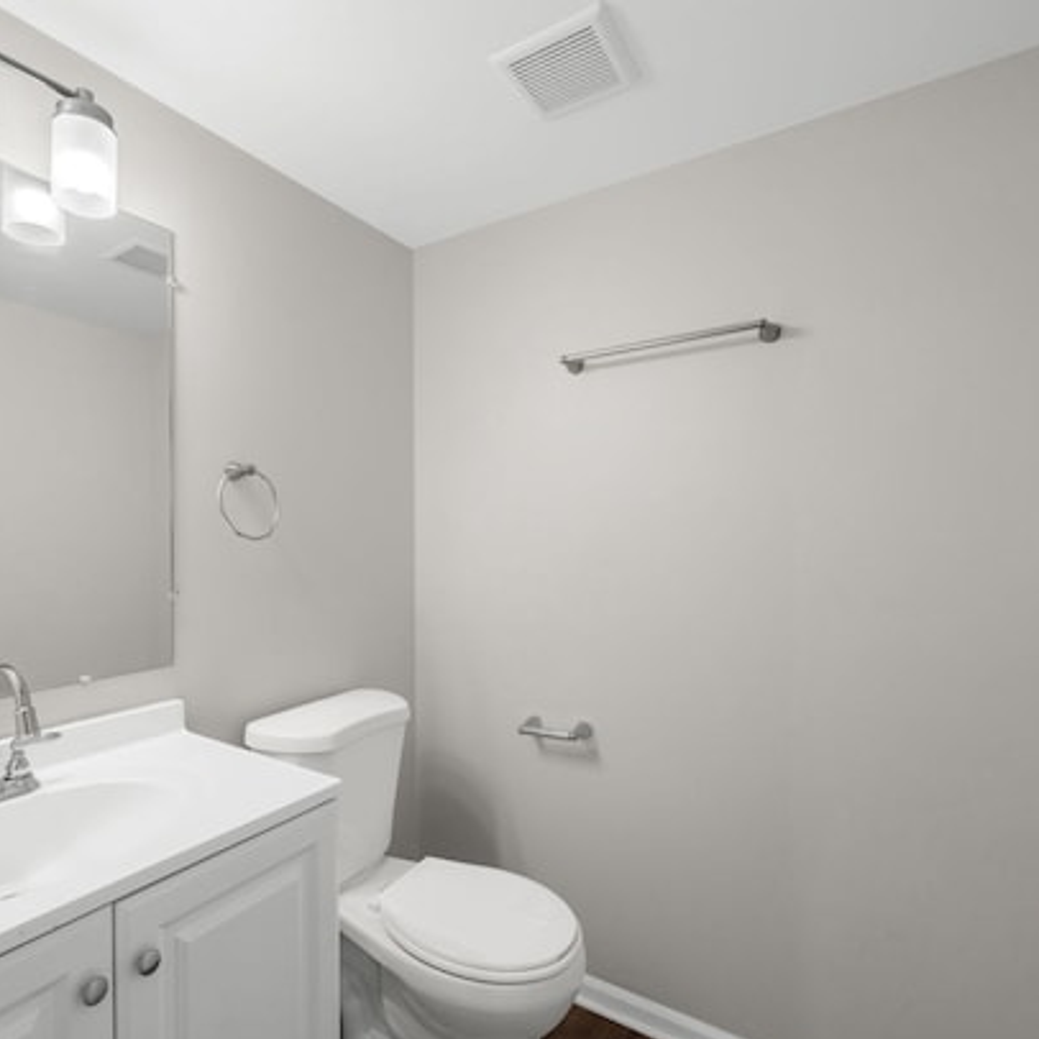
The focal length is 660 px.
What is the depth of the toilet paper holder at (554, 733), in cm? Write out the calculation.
Edge pixels: (517, 727), (594, 734)
Physical size ~ 22.2 cm
Apparent size = sqrt((594 - 517)**2 + (734 - 727)**2) = 77 px
Distance = focal length * physical size / apparent size = 660 * 22.2 / 77 = 190.3 cm
